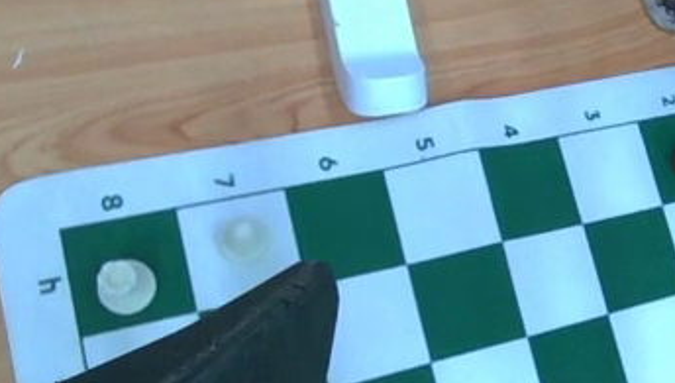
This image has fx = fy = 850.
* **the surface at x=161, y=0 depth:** 13 inches.
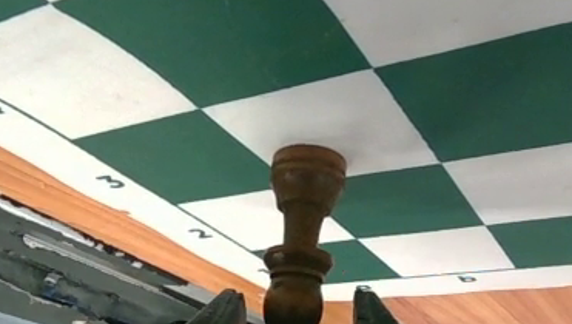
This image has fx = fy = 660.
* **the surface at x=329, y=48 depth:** 4 inches.
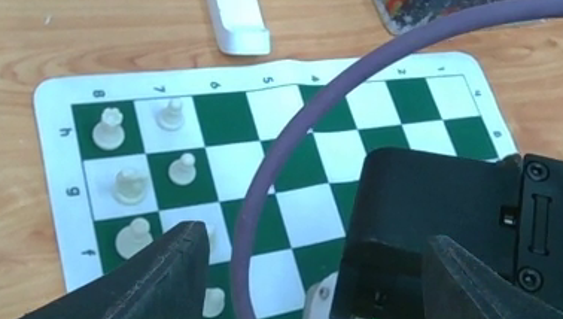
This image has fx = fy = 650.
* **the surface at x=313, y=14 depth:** 19 inches.
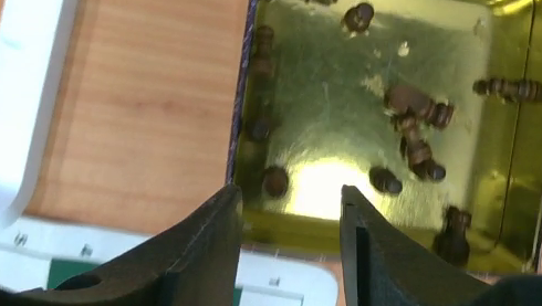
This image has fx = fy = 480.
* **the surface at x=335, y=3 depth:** 11 inches.
